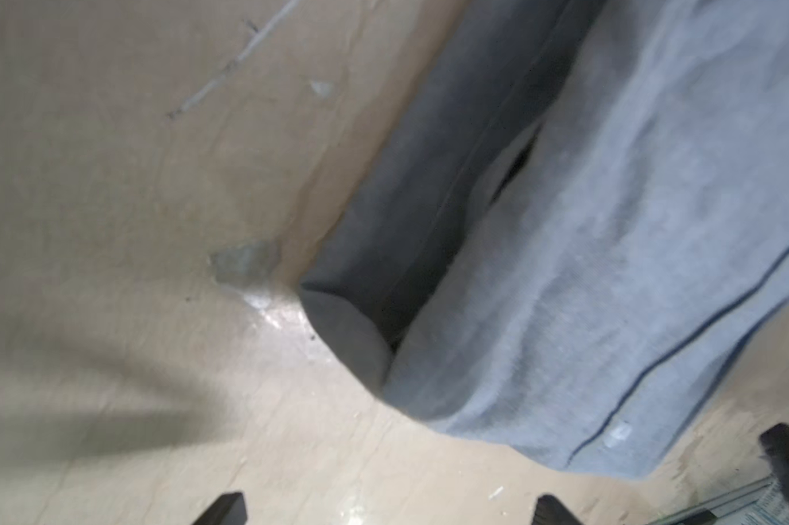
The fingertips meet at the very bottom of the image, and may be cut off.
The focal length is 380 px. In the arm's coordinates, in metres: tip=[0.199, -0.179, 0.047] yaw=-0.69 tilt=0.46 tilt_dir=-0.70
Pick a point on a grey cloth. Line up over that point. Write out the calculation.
Grey cloth: at (663, 137)
Spot straight below the gripper: (331, 413)
Offset right in the picture ≈ 0.065 m
Offset up in the picture ≈ 0.080 m
Picture right, in the arm's axes = (cos(yaw), sin(yaw)) = (cos(-0.69), sin(-0.69)) = (0.771, -0.637)
Picture up, in the arm's axes = (-sin(yaw), cos(yaw)) = (0.637, 0.771)
Move = offset right · picture right + offset up · picture up = 0.065 · (0.771, -0.637) + 0.080 · (0.637, 0.771) = (0.101, 0.020) m
Goal = tip + move = (0.199, -0.179) + (0.101, 0.020) = (0.300, -0.159) m
Length of the move = √(0.101² + 0.020²) = 0.103 m
Lined up before the move (within 0.02 m)? 0.103 ≥ 0.02, so no
